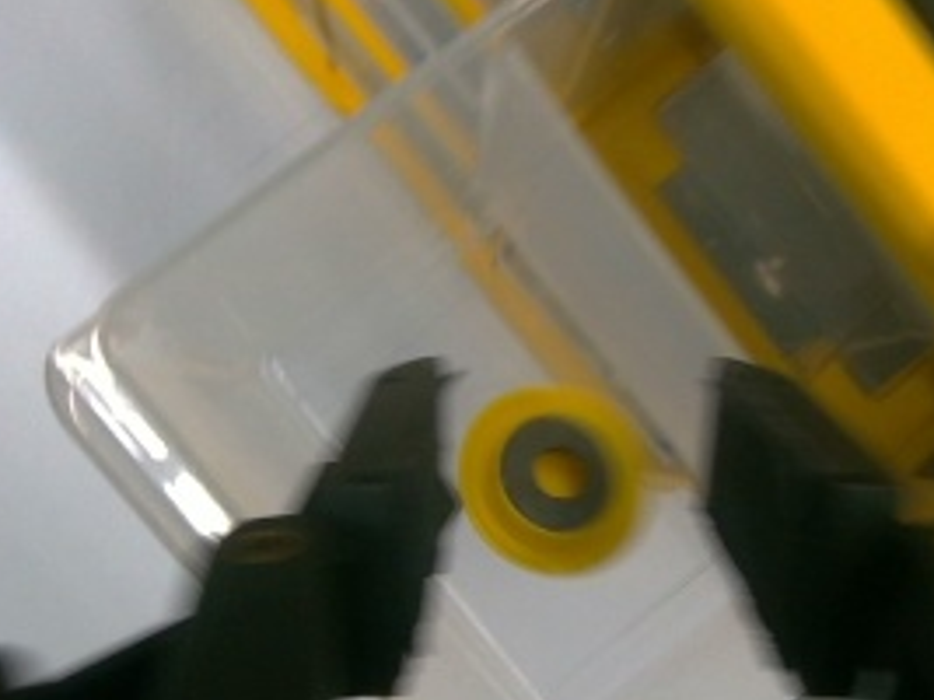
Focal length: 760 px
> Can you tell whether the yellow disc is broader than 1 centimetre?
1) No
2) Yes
2
